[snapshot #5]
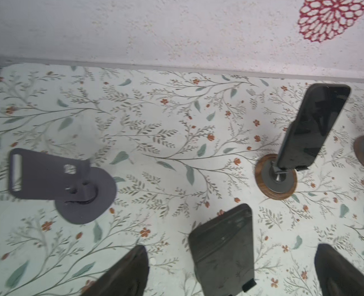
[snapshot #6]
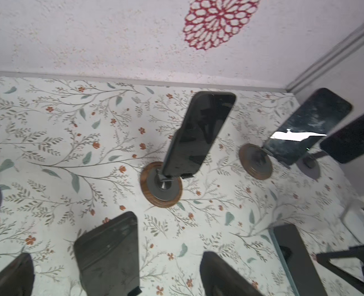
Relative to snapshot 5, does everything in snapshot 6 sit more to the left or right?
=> left
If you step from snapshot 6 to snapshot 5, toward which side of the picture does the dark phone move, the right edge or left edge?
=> right edge
